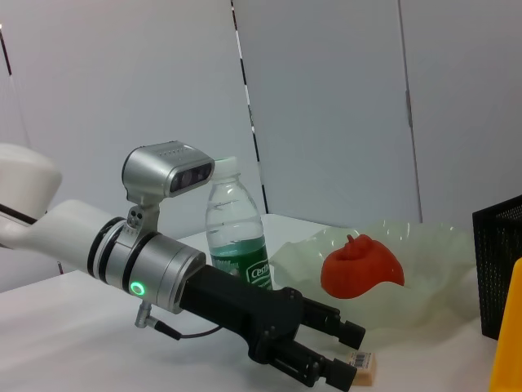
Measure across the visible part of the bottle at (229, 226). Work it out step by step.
True span ~ 5.7 cm
Edge pixels: (206, 230), (261, 221)
Span in pixels = sqrt((261 - 206)**2 + (230 - 221)**2) = 56 px
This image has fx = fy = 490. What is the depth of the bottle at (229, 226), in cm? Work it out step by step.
Distance = focal length * true span / span in pixels = 490 * 5.7 / 56 = 49.9 cm
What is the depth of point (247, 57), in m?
0.939
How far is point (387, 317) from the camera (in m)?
0.457
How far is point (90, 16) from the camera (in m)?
0.831
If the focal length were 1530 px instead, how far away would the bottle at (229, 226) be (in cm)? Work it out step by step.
Distance = focal length * true span / span in pixels = 1530 * 5.7 / 56 = 155.7 cm
